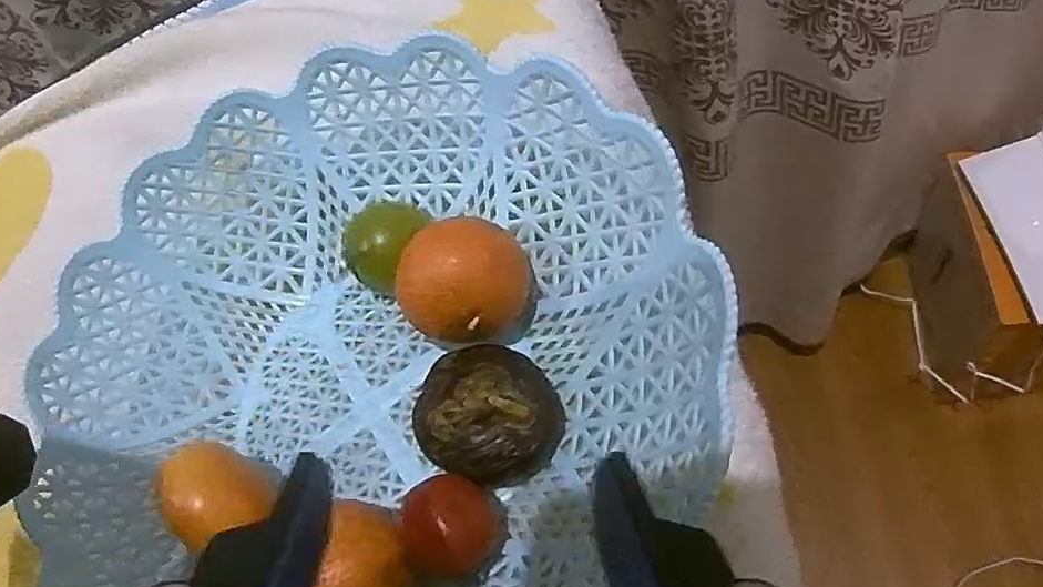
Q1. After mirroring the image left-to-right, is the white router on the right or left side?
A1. left

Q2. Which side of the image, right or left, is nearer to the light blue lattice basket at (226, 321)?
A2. left

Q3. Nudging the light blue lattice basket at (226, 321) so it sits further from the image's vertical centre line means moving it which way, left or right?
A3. left

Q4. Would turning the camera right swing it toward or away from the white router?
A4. toward

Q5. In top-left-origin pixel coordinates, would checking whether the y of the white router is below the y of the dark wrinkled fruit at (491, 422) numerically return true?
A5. yes

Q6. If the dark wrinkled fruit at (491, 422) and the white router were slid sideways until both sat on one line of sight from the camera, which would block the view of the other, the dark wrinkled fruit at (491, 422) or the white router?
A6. the dark wrinkled fruit

